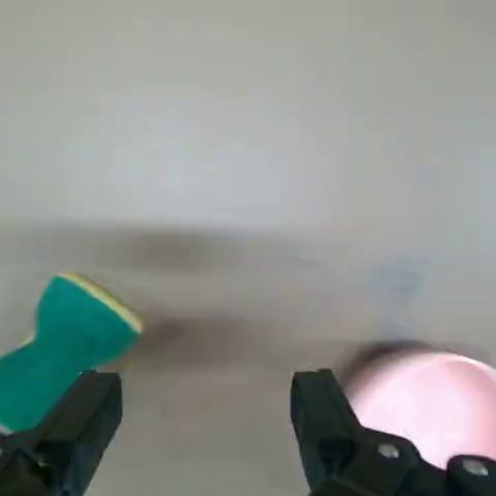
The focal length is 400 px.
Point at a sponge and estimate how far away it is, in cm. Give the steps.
Position in the image: (56, 347)
Edge pixels: (0, 424), (108, 292)
Size in the image = sqrt((108 - 0)**2 + (424 - 292)**2) = 171 px
Actual size ~ 11.7 cm
Distance = focal length * actual size / size in the image = 400 * 11.7 / 171 = 27.4 cm
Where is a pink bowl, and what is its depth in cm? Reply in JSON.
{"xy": [438, 409], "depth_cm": 32.4}
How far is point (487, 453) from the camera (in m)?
0.306
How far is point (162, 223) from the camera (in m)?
0.290
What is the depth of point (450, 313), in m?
0.328
